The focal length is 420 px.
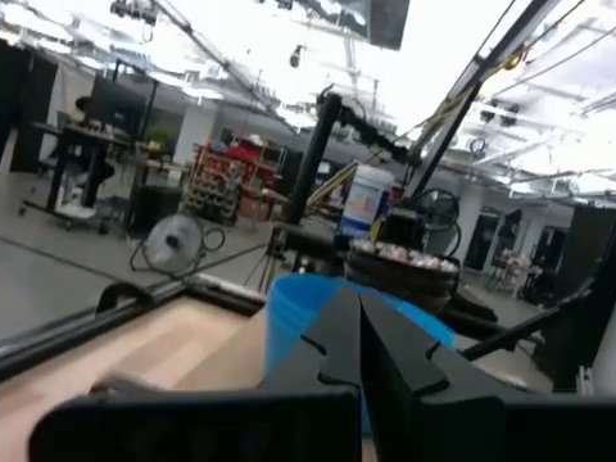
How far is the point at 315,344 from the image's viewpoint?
0.241 feet

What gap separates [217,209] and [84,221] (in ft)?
5.222

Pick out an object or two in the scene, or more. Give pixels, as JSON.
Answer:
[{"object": "blue bowl", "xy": [294, 315]}]

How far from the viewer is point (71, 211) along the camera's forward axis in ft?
12.439

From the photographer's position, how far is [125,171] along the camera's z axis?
4.322m

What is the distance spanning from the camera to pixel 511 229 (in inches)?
177.31

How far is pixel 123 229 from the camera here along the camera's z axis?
13.061 feet

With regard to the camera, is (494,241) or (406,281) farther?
(494,241)

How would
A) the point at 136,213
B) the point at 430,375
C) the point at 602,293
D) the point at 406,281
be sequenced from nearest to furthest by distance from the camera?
the point at 430,375, the point at 406,281, the point at 602,293, the point at 136,213

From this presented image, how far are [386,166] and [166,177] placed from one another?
3670mm

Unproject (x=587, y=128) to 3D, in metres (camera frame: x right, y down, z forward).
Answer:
(3.006, -1.099, 4.328)

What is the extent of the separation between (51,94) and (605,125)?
19.130 ft

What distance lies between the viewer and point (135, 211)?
157.76 inches

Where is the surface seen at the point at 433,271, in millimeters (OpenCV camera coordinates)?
(127, 41, 415)

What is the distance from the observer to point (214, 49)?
5.045m

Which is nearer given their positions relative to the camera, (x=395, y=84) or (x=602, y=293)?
(x=602, y=293)

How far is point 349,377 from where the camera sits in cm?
6.2

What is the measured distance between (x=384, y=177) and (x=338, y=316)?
1098mm
